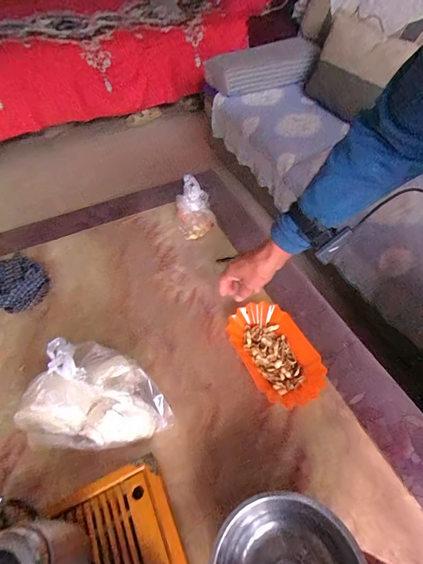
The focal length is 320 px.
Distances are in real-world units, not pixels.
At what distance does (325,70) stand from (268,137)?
36.4cm

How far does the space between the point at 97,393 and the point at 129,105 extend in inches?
84.42

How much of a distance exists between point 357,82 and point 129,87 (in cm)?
134.9

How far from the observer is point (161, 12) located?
1908mm

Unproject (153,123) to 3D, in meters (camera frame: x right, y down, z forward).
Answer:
(-0.395, -1.080, 2.156)

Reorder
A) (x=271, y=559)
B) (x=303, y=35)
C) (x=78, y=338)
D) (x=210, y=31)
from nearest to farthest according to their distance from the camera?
(x=271, y=559), (x=78, y=338), (x=303, y=35), (x=210, y=31)

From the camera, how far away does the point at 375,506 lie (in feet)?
1.607

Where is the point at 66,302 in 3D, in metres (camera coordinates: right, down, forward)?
(-0.328, 0.045, 0.725)

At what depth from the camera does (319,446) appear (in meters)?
0.539

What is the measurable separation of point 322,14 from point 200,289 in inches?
57.22

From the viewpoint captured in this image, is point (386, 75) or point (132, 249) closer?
point (132, 249)

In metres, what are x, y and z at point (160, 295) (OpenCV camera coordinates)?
(-0.119, 0.030, 0.741)

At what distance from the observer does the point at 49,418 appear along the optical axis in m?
0.465

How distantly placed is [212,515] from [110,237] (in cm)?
65.0

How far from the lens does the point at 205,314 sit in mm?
701

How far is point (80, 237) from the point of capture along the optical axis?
84.3 cm

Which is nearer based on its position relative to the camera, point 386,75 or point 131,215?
point 131,215

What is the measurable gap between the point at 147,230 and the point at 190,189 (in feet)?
0.570

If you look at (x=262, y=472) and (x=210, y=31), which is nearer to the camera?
(x=262, y=472)

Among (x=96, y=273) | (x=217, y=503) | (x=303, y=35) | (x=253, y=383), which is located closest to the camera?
(x=217, y=503)

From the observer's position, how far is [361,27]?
1.206 metres

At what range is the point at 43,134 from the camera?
81.17 inches

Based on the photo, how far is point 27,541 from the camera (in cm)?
33.3
